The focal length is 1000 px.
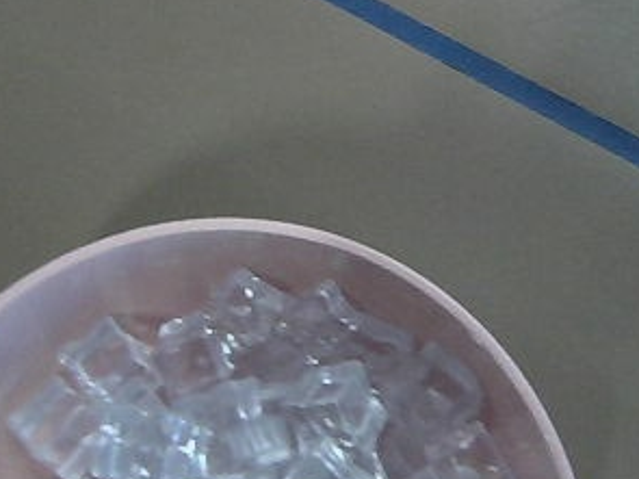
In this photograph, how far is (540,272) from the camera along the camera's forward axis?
0.371 m

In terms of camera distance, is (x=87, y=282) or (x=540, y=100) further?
(x=540, y=100)

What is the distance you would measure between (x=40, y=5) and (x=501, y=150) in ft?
0.626

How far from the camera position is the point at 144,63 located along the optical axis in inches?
15.77

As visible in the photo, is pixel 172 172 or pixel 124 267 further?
pixel 172 172

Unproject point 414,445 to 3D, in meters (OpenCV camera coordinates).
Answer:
(0.030, 0.065, 0.322)

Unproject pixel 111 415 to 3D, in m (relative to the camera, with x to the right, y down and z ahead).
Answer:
(-0.065, 0.055, 0.337)

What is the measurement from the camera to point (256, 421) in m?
0.326

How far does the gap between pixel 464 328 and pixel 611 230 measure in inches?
4.63

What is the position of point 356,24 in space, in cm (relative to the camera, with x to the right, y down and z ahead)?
(1.4, -8.4, 38.9)

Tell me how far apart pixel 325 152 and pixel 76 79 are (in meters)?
0.102

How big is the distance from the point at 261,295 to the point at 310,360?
2.7 centimetres

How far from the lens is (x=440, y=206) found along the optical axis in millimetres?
378

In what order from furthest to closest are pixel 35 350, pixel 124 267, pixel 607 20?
pixel 607 20 > pixel 35 350 > pixel 124 267

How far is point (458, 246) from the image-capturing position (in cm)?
37.6

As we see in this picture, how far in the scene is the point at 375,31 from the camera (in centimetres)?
38.7

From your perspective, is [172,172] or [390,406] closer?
[390,406]

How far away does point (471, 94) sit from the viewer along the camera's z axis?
380 millimetres

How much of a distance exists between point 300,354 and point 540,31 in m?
0.156

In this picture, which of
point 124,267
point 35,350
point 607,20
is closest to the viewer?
point 124,267

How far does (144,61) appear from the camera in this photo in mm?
401

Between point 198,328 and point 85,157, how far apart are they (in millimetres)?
100

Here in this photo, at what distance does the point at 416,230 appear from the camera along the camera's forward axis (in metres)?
0.379
